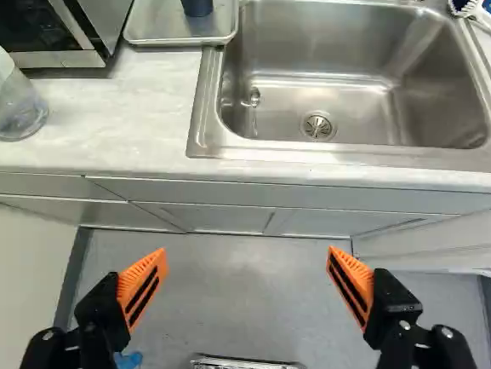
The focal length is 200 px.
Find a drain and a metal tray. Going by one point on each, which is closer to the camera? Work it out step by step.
Drain: pixel (317, 128), depth ≈ 62.3 cm
Metal tray: pixel (157, 22), depth ≈ 44.0 cm
Comparison: 44.0 < 62.3
Closer: metal tray
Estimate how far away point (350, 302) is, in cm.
14.2
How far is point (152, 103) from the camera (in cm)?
39.5
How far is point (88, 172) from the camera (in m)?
0.373
